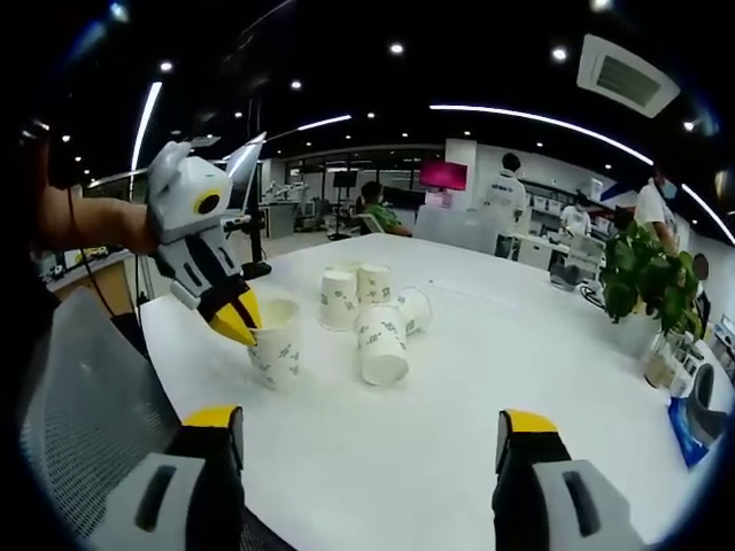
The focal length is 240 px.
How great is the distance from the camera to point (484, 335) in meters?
0.39

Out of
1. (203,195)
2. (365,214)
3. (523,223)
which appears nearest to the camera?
(203,195)

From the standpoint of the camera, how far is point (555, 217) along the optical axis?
11.819 ft

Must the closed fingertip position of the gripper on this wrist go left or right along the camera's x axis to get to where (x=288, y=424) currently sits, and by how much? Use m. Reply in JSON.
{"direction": "left", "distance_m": 0.092}

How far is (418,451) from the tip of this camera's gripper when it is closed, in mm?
118

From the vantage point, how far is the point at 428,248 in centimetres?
104.8

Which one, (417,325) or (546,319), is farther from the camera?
(546,319)

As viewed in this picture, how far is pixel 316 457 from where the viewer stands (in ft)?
0.59

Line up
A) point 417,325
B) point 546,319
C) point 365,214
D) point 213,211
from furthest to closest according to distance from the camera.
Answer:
point 365,214 > point 546,319 > point 417,325 > point 213,211

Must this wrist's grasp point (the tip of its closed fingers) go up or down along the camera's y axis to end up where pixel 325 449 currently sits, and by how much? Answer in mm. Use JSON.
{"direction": "down", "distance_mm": 88}

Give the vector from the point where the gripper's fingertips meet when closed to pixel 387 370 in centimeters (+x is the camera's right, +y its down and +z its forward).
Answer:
(1.1, 3.0, 13.7)

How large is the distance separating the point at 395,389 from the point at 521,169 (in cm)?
531.0

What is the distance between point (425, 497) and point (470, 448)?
0.07m

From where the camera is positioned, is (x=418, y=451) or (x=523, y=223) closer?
(x=418, y=451)

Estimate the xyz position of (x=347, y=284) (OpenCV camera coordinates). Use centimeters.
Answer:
(-3.2, -1.7, 37.0)

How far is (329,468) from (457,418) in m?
0.15

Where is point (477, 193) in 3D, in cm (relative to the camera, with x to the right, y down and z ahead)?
(226.3, -211.5, 435.3)

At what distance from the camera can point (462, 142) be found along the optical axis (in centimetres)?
409.1

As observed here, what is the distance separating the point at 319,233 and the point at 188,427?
534.1cm

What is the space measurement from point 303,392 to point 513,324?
420mm

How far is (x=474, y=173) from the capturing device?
166.03 inches

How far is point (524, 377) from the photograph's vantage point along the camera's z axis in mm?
286

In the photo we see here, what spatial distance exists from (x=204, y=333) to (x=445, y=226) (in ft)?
3.77

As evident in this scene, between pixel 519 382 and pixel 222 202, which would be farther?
pixel 519 382

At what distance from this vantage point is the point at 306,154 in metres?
5.05

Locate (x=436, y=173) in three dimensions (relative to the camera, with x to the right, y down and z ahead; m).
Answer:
(0.869, -1.534, 2.703)

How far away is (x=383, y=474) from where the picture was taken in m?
0.17
